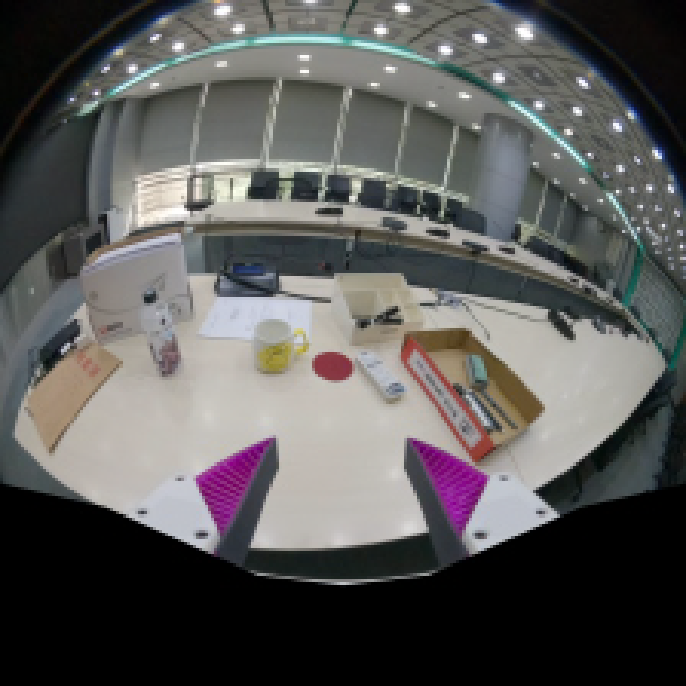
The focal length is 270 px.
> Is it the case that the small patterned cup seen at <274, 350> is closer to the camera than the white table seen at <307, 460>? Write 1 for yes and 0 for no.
0
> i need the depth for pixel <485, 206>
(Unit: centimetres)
Approximately 361.1 centimetres.
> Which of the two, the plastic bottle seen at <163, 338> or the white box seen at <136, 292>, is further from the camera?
the white box
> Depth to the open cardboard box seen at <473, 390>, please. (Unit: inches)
The camera is 23.2 inches from the open cardboard box seen at <473, 390>.
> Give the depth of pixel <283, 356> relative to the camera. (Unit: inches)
Its depth is about 20.9 inches.
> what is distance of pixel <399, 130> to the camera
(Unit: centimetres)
Somewhere near 421.2 centimetres.
